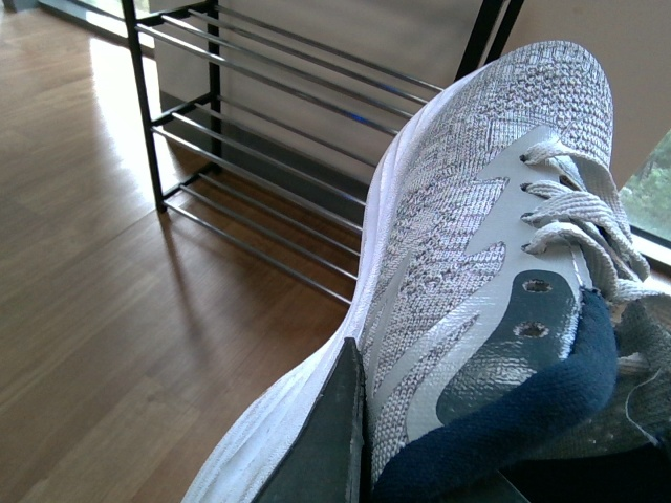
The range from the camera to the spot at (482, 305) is 8 cm.
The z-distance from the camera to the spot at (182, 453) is 60 cm.
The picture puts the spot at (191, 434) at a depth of 61 cm.
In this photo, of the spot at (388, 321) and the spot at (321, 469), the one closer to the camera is the spot at (321, 469).
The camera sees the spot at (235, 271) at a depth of 83 cm.
